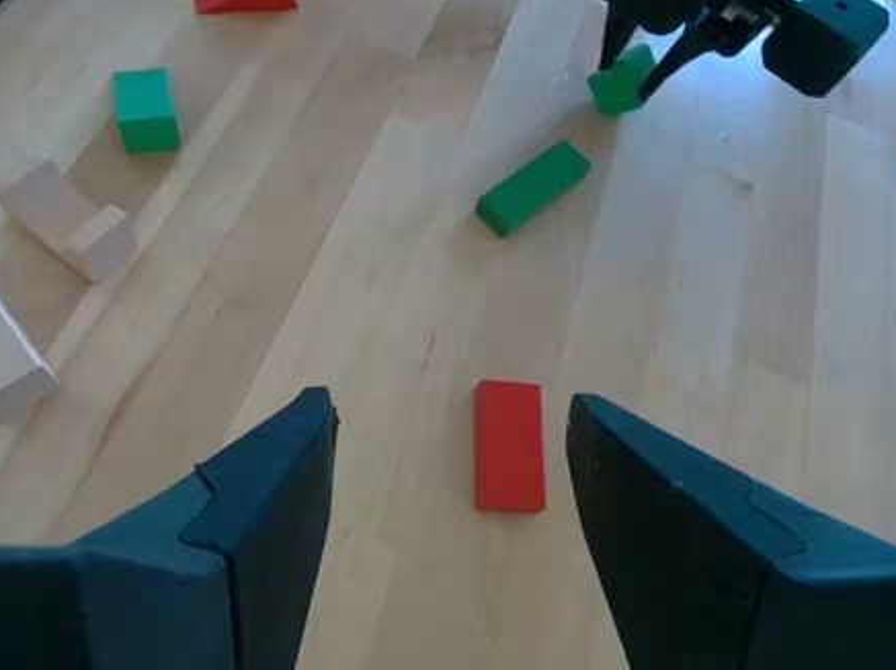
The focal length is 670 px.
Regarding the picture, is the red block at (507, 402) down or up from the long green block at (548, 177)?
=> down
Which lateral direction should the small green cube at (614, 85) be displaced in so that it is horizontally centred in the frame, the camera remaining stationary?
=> left
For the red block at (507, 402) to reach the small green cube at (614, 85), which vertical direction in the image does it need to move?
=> up
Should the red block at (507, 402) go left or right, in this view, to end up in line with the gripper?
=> left
